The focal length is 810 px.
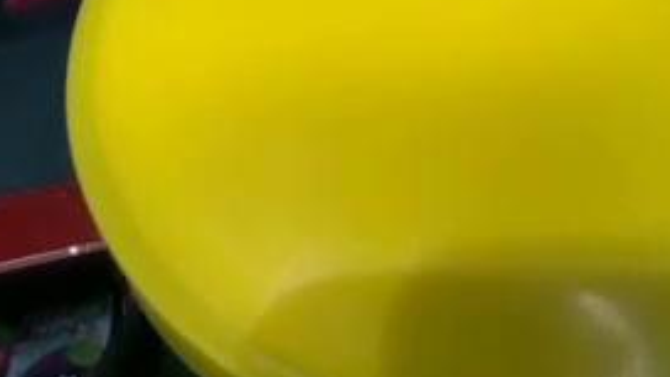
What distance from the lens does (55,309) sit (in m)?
0.88

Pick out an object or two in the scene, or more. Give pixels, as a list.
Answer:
- yellow-lidded can (506, 117)

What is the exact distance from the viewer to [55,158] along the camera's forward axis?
0.43 meters

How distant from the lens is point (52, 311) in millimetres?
879

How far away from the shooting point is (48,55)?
50.3 centimetres
